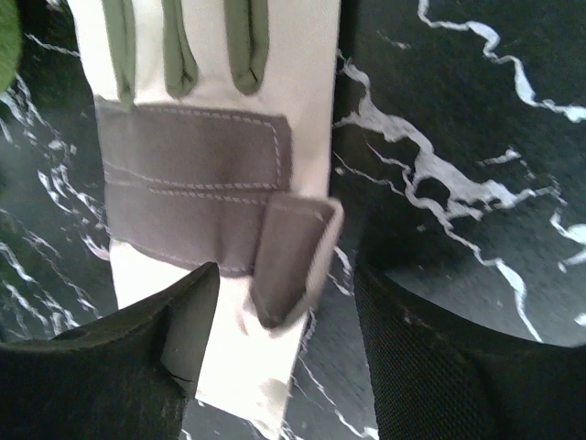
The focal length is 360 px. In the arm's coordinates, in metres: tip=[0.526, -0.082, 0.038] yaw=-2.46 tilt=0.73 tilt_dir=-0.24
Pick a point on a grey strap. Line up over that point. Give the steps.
Grey strap: at (197, 183)
Going straight down, the gripper lands at: (287, 271)
Offset right in the picture ≈ -0.042 m
Offset up in the picture ≈ 0.033 m
Picture right, in the arm's axes = (cos(yaw), sin(yaw)) = (cos(-2.46), sin(-2.46)) = (-0.777, -0.630)
Picture up, in the arm's axes = (-sin(yaw), cos(yaw)) = (0.630, -0.777)
Move = offset right · picture right + offset up · picture up = -0.042 · (-0.777, -0.630) + 0.033 · (0.630, -0.777) = (0.053, 0.001) m
New position = tip + move = (0.526, -0.082) + (0.053, 0.001) = (0.579, -0.081) m
Distance to move = √(0.053² + 0.001²) = 0.053 m
Already lined up (within 0.02 m)? 0.053 ≥ 0.02, so no
